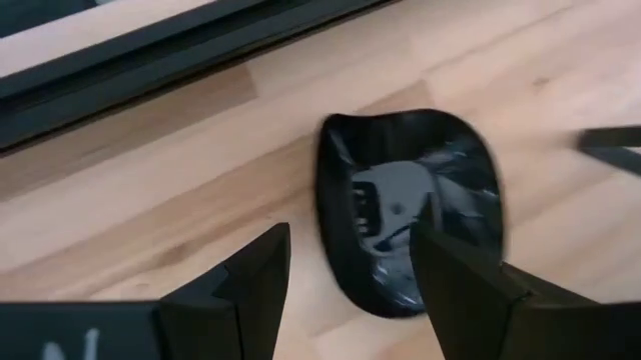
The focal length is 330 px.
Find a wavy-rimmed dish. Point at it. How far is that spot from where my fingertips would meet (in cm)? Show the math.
Where the fingertips would meet: at (353, 239), depth ≈ 11.0 cm
Wavy-rimmed dish: at (402, 190), depth ≈ 13.4 cm
Ahead = object depth − fingertip depth = 13.4 − 11.0 = 2.4 cm
Right of the fingertips ≈ 2.2 cm
Down from the fingertips ≈ -1.6 cm
Distance = √(ahead² + right² + down²) = √(2.4² + 2.2² + (-1.6)²) = 3.6 cm
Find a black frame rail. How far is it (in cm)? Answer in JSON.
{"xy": [150, 65], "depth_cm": 12.1}
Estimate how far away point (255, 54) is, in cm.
13.8
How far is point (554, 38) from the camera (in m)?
0.17
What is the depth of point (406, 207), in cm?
13.4
